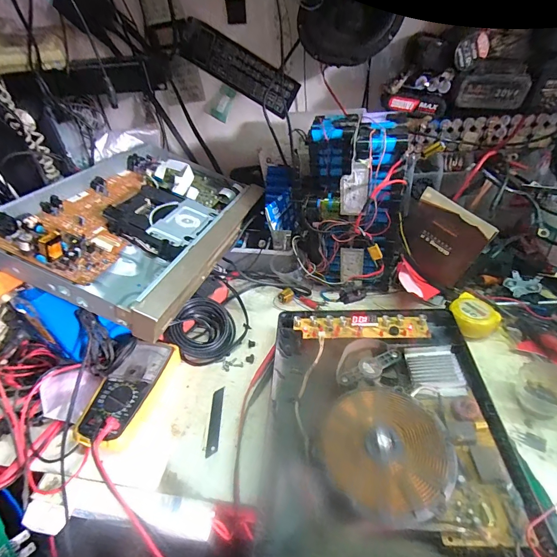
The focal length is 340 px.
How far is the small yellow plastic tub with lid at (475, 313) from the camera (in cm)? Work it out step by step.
Edges: (455, 299), (491, 335)
Actual size ~ 8.2 cm
Size in pixels = sqrt((491 - 455)**2 + (335 - 299)**2) = 51 px
Distance = focal length * actual size / size in pixels = 340 * 8.2 / 51 = 54.7 cm
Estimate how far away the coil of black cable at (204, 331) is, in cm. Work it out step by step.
Edges: (227, 309), (182, 358)
Actual size ~ 11.3 cm
Size in pixels = sqrt((227 - 182)**2 + (358 - 309)**2) = 67 px
Distance = focal length * actual size / size in pixels = 340 * 11.3 / 67 = 57.3 cm
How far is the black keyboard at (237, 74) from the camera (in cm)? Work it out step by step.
Edges: (176, 29), (293, 102)
Actual size ~ 26.5 cm
Size in pixels = sqrt((293 - 176)**2 + (102 - 29)**2) = 138 px
Distance = focal length * actual size / size in pixels = 340 * 26.5 / 138 = 65.3 cm
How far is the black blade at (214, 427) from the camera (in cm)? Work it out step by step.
Edges: (219, 388), (210, 456)
Actual size ~ 9.6 cm
Size in pixels = sqrt((219 - 210)**2 + (456 - 388)**2) = 69 px
Distance = focal length * actual size / size in pixels = 340 * 9.6 / 69 = 47.3 cm
